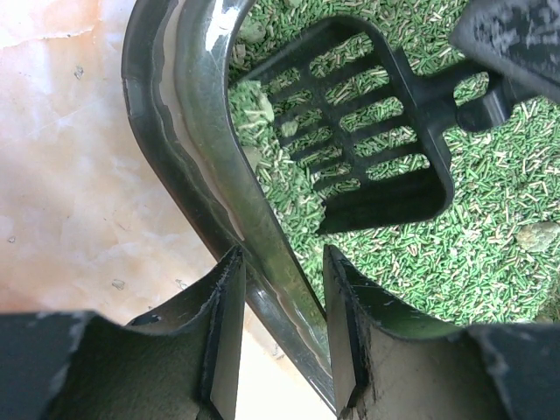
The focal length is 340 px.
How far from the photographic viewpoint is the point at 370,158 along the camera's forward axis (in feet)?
0.58

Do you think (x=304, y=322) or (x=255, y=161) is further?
(x=255, y=161)

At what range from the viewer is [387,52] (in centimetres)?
13.1

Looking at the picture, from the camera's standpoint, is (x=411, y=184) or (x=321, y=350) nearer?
(x=321, y=350)

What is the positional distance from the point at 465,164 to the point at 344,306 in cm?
16.4

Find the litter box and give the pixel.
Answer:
[179, 131]

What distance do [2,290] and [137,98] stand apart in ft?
0.53

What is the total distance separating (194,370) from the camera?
61mm

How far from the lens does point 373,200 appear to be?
0.18 meters

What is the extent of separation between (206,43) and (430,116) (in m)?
0.09

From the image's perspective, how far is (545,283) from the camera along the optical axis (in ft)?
0.74

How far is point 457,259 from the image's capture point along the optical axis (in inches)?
8.31

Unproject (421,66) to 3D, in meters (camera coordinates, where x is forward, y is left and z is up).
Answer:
(0.201, -0.081, 0.086)

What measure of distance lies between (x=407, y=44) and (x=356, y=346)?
0.18m

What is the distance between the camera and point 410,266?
0.663 feet

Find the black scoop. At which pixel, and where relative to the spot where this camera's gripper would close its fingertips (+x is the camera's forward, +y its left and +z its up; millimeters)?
(385,199), offset (31, -52, 25)

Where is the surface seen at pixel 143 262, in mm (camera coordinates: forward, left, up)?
(210, 87, -32)

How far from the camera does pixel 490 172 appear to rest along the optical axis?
21.4 centimetres

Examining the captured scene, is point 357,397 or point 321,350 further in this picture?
point 321,350
